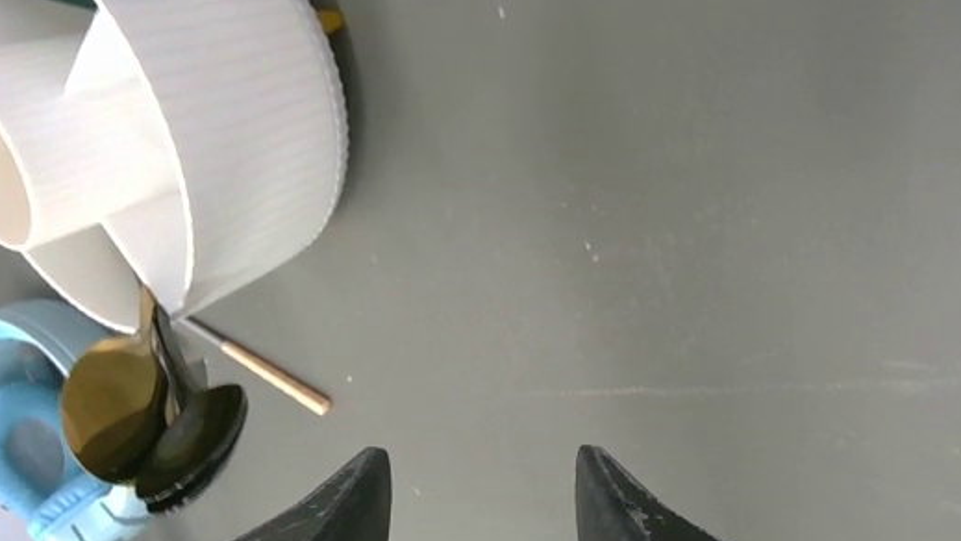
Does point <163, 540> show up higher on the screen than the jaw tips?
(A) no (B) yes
A
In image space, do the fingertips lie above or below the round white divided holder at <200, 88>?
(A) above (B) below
B
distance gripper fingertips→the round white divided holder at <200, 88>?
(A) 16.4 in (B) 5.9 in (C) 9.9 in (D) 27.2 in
B
